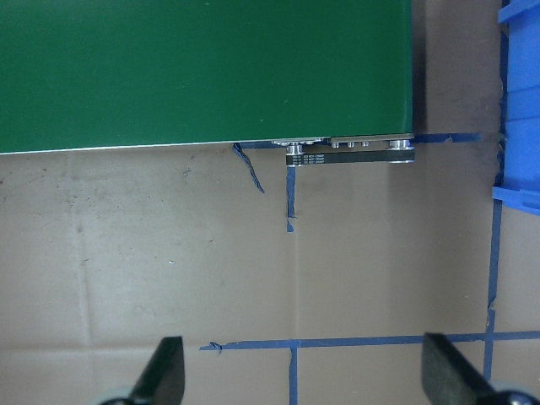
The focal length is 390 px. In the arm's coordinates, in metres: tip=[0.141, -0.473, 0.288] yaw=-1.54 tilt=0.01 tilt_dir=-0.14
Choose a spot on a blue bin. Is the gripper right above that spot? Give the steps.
Blue bin: at (518, 193)
Where the gripper would land: (282, 233)
Offset right in the image: about 0.237 m
Offset up in the image: about 0.045 m
Image right, in the arm's axes = (cos(yaw), sin(yaw)) = (cos(-1.54), sin(-1.54)) = (0.031, -1.000)
Image up, in the arm's axes = (-sin(yaw), cos(yaw)) = (1.000, 0.031)
Move = offset right * image right + offset up * image up = 0.237 * (0.031, -1.000) + 0.045 * (1.000, 0.031) = (0.052, -0.236) m
Goal = tip + move = (0.141, -0.473) + (0.052, -0.236) = (0.193, -0.709) m
Length of the move = sqrt(0.052^2 + (-0.236)^2) = 0.242 m
Lined up (within 0.02 m)? 0.242 >= 0.02, so no
